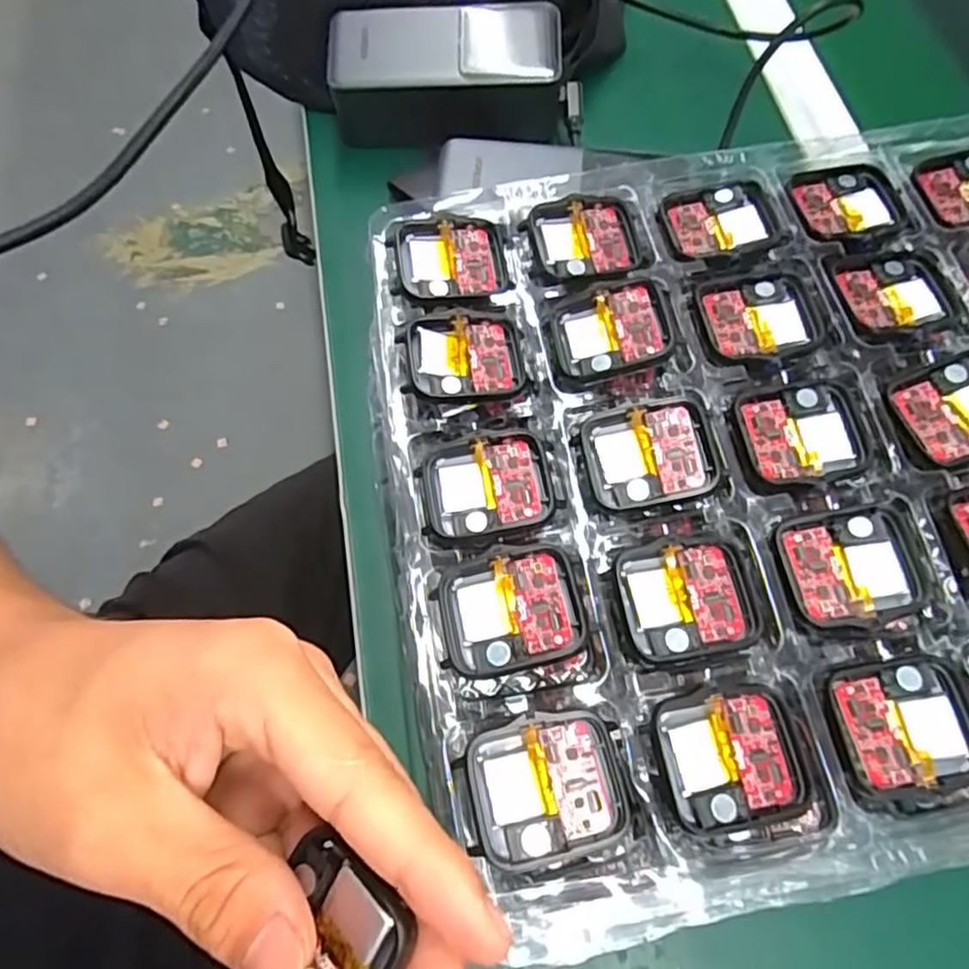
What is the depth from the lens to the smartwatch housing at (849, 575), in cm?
22.0
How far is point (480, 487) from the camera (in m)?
0.23
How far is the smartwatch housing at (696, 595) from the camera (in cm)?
21.5
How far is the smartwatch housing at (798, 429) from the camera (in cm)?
23.7
